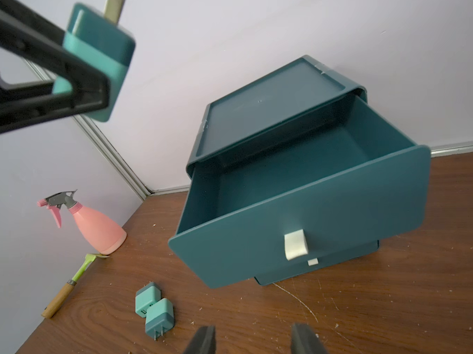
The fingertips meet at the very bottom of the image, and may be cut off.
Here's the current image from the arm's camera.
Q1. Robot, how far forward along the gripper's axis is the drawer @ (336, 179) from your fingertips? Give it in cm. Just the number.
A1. 8.2

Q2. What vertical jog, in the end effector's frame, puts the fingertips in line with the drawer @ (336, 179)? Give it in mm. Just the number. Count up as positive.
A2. 33

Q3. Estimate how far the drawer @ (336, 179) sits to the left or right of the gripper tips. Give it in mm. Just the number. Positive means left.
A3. -61

